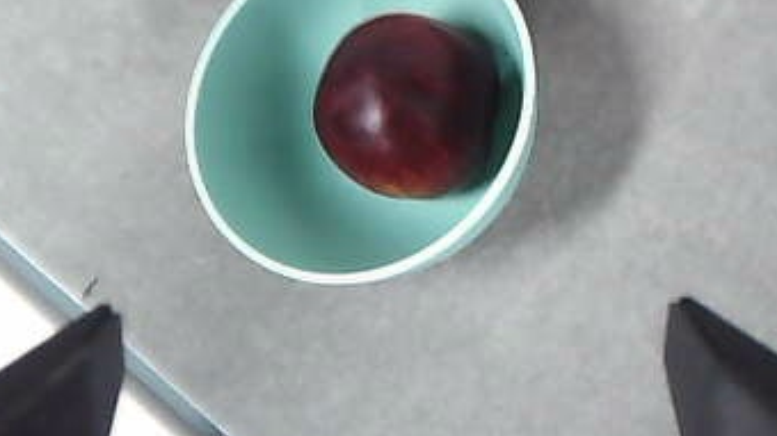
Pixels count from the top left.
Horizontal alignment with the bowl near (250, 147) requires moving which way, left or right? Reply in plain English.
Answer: To grasp the bowl near (250, 147), the jaws have to slide left.
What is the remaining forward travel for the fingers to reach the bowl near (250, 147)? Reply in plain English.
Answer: The remaining forward travel before the fingers are even with the bowl near (250, 147) is 21.8 cm.
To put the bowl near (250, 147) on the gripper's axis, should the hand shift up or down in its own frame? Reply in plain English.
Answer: In the end effector's frame, pointing straight at the bowl near (250, 147) requires the gripper to move down.
